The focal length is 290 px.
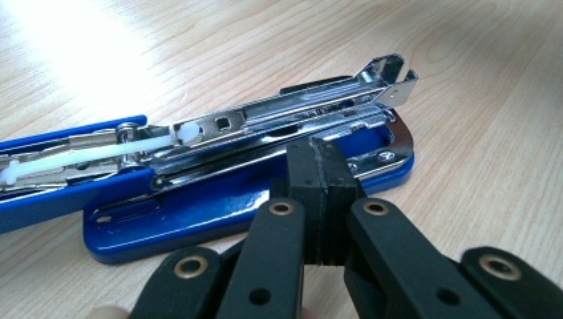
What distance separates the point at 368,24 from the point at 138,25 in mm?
152

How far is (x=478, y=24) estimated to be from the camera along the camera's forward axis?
0.659 feet

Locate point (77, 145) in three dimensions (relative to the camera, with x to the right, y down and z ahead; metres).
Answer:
(-0.066, -0.005, 0.092)

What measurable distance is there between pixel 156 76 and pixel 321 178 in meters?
0.125

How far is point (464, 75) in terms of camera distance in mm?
170

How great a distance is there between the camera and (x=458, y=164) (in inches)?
5.30

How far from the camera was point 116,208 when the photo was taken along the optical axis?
9.7 centimetres

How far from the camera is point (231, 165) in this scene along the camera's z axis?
104 millimetres

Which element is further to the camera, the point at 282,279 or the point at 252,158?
the point at 252,158

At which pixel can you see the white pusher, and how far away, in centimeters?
(140, 146), 9.4 centimeters

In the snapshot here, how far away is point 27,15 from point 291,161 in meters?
0.216

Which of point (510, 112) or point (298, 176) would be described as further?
point (510, 112)

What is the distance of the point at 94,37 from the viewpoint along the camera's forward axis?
0.176 meters

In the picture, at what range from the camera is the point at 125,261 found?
0.102m

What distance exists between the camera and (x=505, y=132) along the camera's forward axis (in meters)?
0.147

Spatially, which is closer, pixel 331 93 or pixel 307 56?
pixel 331 93

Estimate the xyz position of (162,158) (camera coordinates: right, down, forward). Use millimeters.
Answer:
(-39, 0, 93)
